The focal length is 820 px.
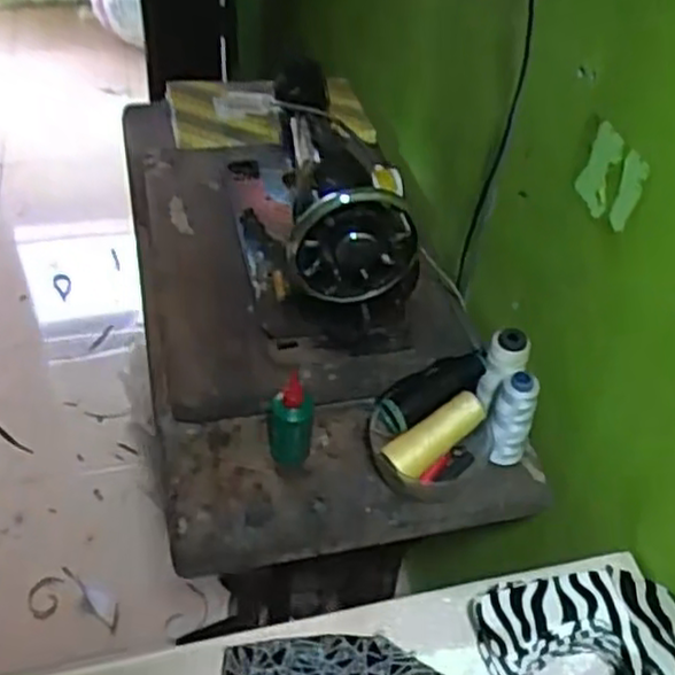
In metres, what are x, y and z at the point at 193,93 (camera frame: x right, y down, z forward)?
(-0.225, -0.381, 1.280)

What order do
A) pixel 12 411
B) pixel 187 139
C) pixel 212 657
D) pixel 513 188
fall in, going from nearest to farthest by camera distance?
pixel 212 657
pixel 513 188
pixel 187 139
pixel 12 411

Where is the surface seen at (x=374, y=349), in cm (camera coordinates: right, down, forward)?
(4.3, 1.4, 93.9)

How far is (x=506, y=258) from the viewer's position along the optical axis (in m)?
0.98

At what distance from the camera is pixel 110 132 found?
2488 mm

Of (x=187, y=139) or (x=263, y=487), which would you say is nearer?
(x=263, y=487)

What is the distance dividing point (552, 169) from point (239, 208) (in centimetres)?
43.2

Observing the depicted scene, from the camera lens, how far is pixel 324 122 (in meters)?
0.97

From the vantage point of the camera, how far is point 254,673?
65.2 cm

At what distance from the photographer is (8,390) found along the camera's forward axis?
72.17 inches

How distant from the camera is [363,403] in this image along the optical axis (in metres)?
0.90

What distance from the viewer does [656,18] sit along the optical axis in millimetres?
708

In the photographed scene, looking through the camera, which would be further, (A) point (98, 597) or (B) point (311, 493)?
(A) point (98, 597)

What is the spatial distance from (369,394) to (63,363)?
1223 mm

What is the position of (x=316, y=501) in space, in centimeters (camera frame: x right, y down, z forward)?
(-2.1, 16.1, 81.0)

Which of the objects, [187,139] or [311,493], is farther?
[187,139]

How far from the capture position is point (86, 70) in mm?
2684

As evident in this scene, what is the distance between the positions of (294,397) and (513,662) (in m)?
0.30

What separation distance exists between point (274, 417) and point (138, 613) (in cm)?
83.8

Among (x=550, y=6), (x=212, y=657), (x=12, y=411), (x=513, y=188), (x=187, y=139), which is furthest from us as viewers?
(x=12, y=411)

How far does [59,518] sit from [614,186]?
1.27 metres

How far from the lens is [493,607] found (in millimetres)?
685

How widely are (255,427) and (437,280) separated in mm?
315
